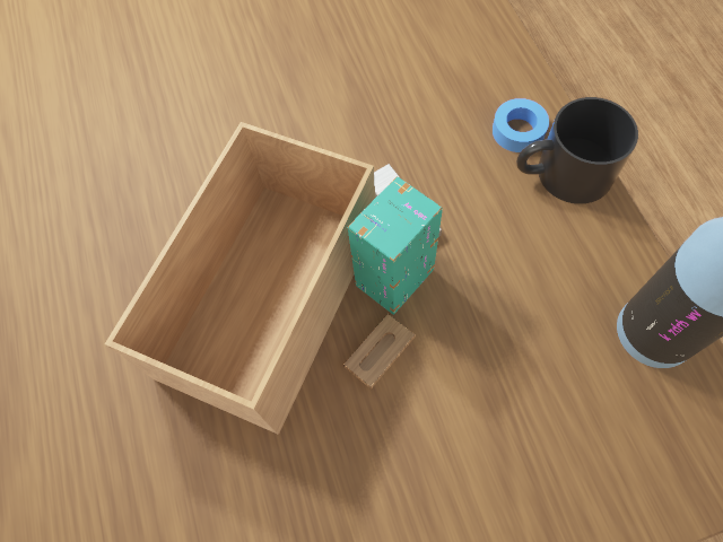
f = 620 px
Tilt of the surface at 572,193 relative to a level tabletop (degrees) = 90
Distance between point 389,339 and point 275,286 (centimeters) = 12.2
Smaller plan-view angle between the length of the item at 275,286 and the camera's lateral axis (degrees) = 67
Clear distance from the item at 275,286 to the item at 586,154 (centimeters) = 14.6
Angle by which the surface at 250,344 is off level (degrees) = 0
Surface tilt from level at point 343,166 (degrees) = 89
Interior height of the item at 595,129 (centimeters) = 6.1
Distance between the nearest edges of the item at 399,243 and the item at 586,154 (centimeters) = 12.7
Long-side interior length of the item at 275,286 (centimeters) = 21.6
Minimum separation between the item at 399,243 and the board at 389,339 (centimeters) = 0.4
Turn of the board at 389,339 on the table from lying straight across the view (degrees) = 50
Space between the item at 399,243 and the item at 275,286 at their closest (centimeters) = 0.7
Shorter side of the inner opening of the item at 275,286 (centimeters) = 12.0
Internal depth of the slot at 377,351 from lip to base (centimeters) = 0.5
